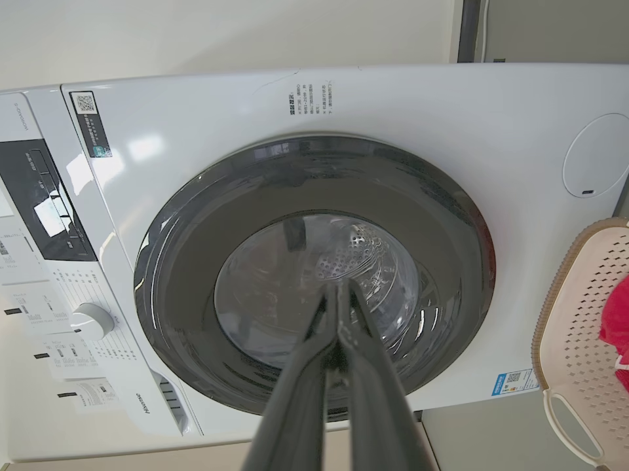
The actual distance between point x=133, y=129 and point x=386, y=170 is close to 272 millimeters.
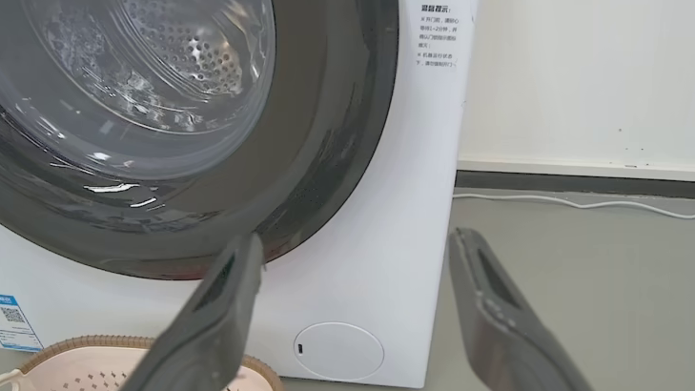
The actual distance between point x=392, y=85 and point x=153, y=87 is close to 232 millimeters.
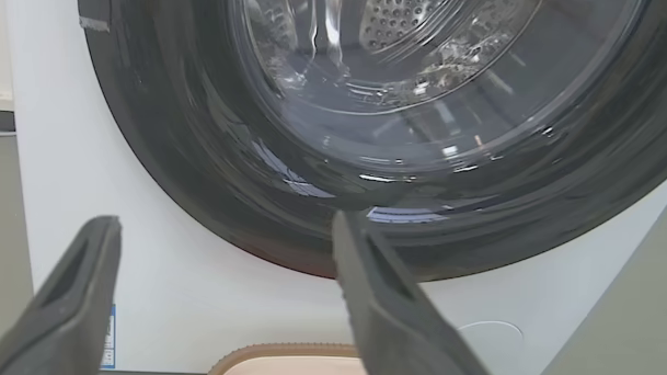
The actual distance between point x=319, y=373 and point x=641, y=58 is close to 396 millimeters.
